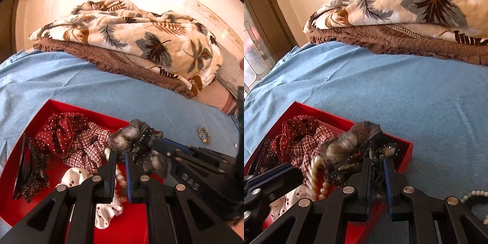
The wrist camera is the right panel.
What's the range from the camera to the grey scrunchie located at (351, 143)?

14.3 centimeters

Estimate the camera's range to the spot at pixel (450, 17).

19.8 centimeters

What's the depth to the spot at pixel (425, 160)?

16.3 centimeters

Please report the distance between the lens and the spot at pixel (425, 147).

17.3 centimeters

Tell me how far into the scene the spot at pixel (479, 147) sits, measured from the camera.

14.6 centimeters

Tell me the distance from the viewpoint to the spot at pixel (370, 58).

35.8 centimeters

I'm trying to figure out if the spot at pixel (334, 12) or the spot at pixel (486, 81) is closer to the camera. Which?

the spot at pixel (486, 81)

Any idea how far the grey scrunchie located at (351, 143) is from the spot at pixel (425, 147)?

9.6 centimeters

